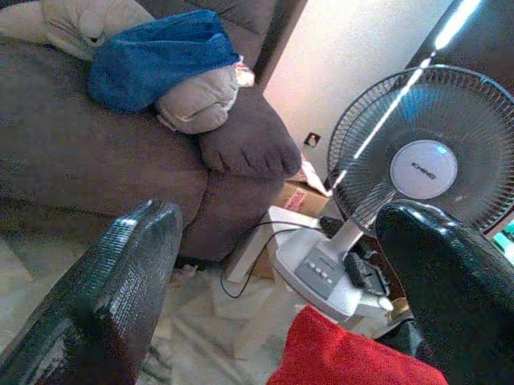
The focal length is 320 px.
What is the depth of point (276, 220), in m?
0.993
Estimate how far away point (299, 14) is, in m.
1.352
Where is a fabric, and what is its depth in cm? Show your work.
Location: (152, 56)
Edge pixels: (89, 92), (220, 26)
Size in pixels = sqrt((220 - 89)**2 + (92 - 26)**2) = 147 px
Real size ~ 39.0 cm
Distance = focal length * real size / size in pixels = 320 * 39.0 / 147 = 84.9 cm
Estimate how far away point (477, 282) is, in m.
0.063
